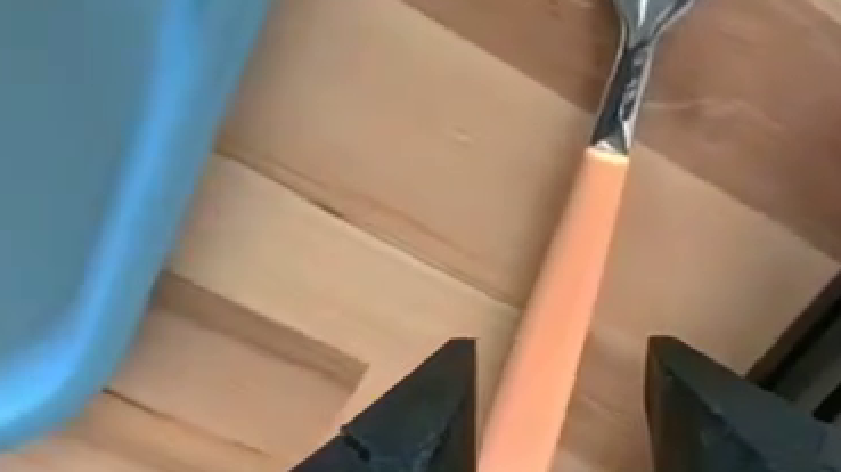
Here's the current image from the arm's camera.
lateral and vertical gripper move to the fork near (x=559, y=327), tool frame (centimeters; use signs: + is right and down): [0.5, 3.2]
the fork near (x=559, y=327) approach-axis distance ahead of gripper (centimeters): 7.5
